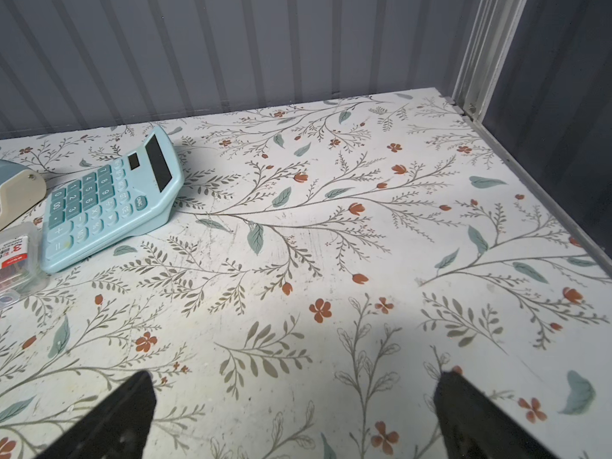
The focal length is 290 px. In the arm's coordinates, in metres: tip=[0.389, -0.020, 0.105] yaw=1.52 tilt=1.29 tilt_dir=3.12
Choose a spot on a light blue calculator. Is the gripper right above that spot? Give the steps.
Light blue calculator: at (113, 205)
Going straight down, the gripper lands at: (311, 454)
Gap right in the picture: about -0.186 m
Gap up in the picture: about 0.177 m
Picture right, in the arm's axes = (cos(yaw), sin(yaw)) = (cos(1.52), sin(1.52)) = (0.051, 0.999)
Picture up, in the arm's axes = (-sin(yaw), cos(yaw)) = (-0.999, 0.051)
Move = gap right * picture right + gap up * picture up = -0.186 * (0.051, 0.999) + 0.177 * (-0.999, 0.051) = (-0.186, -0.177) m
New position = tip + move = (0.389, -0.020) + (-0.186, -0.177) = (0.203, -0.197) m
Length of the move = sqrt((-0.186)^2 + (-0.177)^2) = 0.257 m
Lined up (within 0.02 m)? 0.257 >= 0.02, so no
